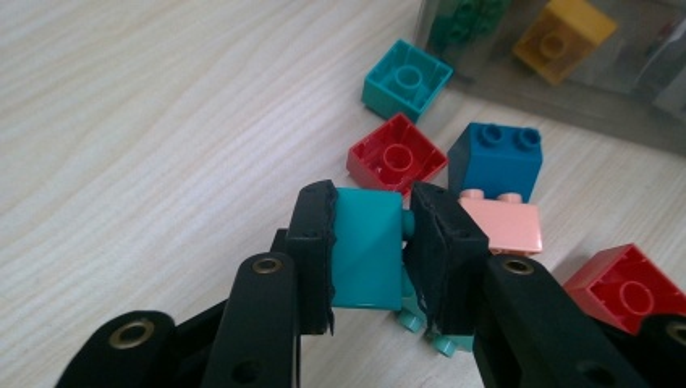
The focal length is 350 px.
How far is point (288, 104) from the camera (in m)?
0.18
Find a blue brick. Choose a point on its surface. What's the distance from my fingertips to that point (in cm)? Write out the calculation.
Where the fingertips would meet: at (372, 217), depth ≈ 11.4 cm
Blue brick: at (406, 80), depth ≈ 17.6 cm
Ahead = object depth − fingertip depth = 17.6 − 11.4 = 6.2 cm
Right of the fingertips ≈ 2.3 cm
Down from the fingertips ≈ -6.5 cm
Distance = √(ahead² + right² + down²) = √(6.2² + 2.3² + (-6.5)²) = 9.3 cm
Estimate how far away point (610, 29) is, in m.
0.14
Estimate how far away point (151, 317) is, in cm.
6.2
